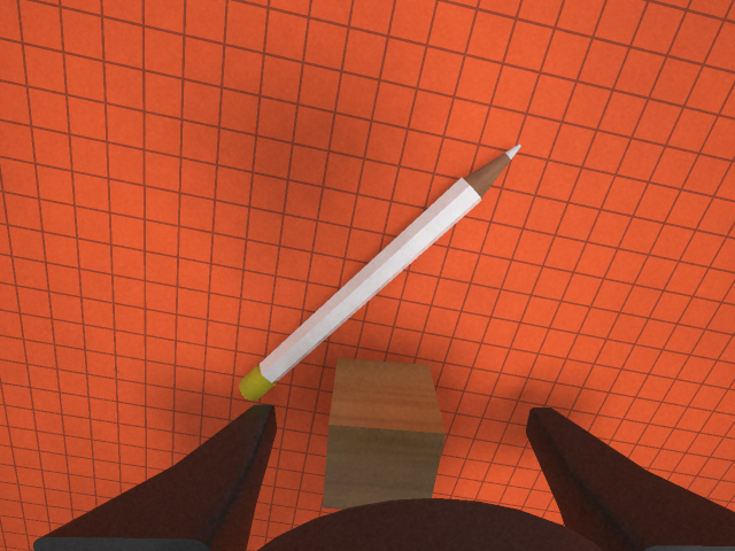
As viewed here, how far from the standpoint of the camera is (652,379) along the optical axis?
0.403ft

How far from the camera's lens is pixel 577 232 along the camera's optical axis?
0.105m

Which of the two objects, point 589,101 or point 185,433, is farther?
point 185,433

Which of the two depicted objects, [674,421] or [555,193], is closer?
[555,193]

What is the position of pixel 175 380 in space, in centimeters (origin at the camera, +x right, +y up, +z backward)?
(-6.2, -3.4, -12.4)

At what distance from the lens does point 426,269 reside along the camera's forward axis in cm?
11.0

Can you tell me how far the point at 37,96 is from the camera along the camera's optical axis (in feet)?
0.308

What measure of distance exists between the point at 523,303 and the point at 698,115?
0.203 ft

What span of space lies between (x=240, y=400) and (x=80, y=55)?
10.2 cm

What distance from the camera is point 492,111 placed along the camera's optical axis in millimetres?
95

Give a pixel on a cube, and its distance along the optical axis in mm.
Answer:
(381, 434), 95 mm

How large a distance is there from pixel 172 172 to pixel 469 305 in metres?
0.089

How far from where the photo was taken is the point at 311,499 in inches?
5.65

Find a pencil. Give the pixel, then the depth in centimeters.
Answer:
(374, 276), 10.2 centimeters

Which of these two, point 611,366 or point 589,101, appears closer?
point 589,101

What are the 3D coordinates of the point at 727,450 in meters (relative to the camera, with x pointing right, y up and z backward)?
(0.124, -0.060, -0.134)

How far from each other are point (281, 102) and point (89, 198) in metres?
0.058

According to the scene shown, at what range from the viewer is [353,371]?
115 millimetres

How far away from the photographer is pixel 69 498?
144 mm
